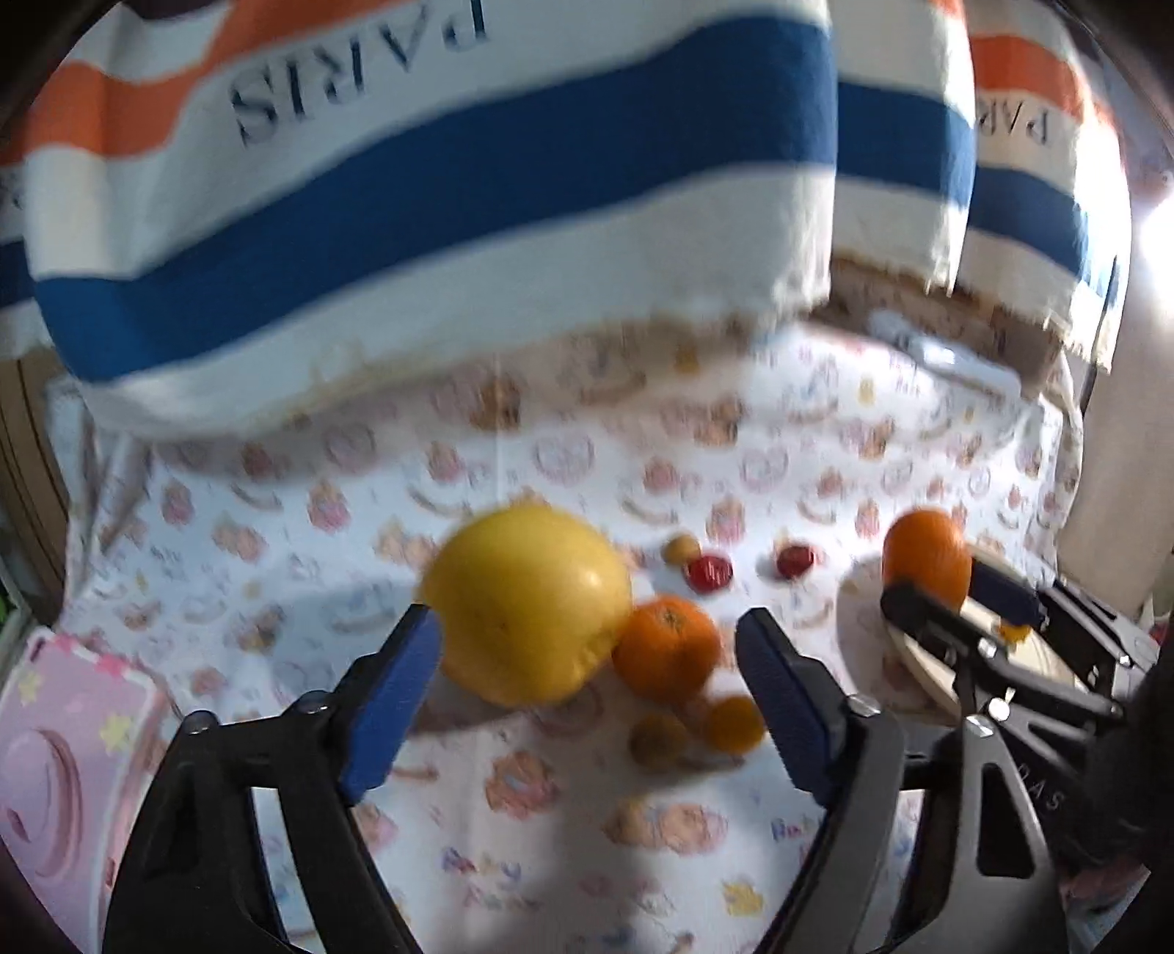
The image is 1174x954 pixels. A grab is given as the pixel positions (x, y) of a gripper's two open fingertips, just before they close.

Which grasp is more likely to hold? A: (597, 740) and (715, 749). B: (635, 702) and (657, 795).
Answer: B

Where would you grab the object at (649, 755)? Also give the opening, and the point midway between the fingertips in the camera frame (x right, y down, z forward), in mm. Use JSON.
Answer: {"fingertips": [[652, 709], [657, 784]], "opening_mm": 38, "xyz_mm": [30, 110, 169]}

